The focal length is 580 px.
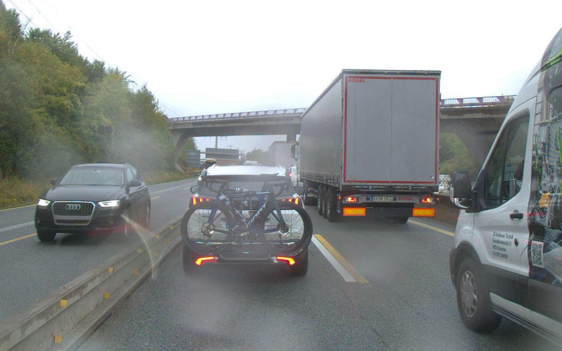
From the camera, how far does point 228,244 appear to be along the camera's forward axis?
7108 mm

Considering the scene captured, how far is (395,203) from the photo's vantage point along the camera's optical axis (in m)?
17.3

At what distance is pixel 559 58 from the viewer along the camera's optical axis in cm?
431

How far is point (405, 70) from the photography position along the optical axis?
48.5 ft

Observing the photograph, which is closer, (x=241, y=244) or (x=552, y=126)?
(x=552, y=126)

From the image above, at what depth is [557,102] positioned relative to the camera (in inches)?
172

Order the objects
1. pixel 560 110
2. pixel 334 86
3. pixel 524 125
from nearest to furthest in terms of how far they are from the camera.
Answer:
pixel 560 110 → pixel 524 125 → pixel 334 86

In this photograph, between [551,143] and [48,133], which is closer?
[551,143]

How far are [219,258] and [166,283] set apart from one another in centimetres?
87

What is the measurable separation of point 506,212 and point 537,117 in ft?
2.79

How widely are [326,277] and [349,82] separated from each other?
23.9ft

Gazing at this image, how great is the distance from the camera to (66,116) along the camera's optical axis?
135 ft

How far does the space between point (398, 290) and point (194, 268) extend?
104 inches

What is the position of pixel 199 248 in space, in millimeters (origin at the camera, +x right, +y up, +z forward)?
(-1019, -872, 7214)

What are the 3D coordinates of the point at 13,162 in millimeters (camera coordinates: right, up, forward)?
(-14203, 663, 30399)

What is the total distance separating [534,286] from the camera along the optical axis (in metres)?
4.51

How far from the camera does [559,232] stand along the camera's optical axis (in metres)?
4.16

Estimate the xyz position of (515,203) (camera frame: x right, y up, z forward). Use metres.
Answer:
(2.07, -0.23, 5.15)

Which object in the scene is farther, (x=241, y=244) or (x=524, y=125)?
(x=241, y=244)

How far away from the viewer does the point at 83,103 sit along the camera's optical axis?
4713 centimetres

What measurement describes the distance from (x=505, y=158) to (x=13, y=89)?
97.0 feet

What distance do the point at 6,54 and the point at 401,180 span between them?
96.6 feet

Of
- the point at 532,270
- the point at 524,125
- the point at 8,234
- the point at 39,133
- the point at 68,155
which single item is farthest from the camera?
the point at 68,155
